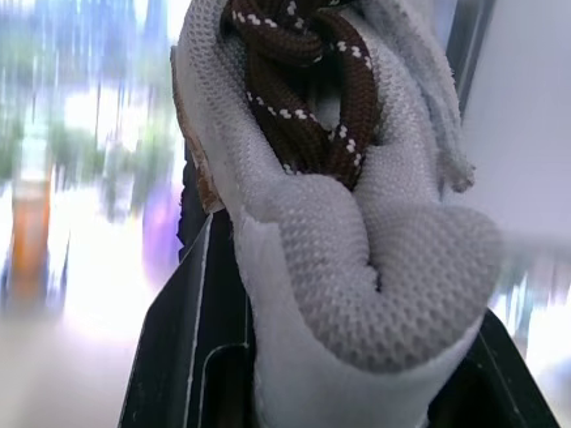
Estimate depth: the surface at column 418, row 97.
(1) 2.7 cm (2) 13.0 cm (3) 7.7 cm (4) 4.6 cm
3
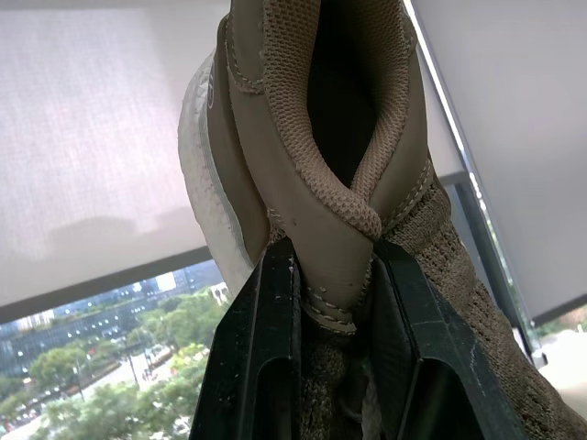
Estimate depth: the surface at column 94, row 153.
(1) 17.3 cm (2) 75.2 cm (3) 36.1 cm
2
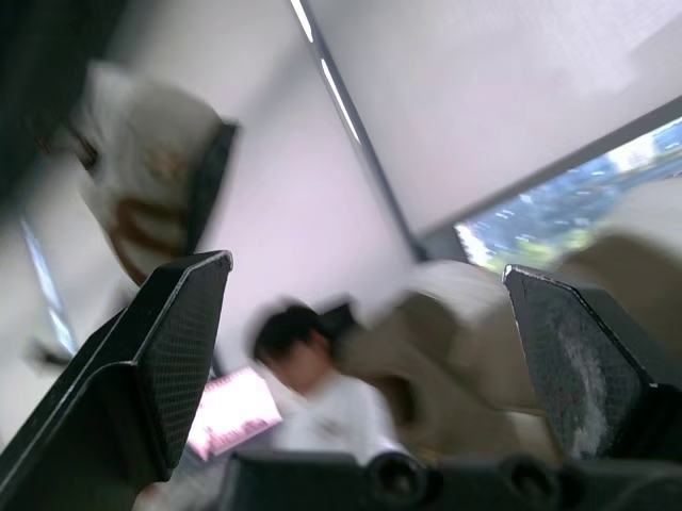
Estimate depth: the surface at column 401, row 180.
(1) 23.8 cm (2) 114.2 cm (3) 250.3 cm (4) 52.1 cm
2
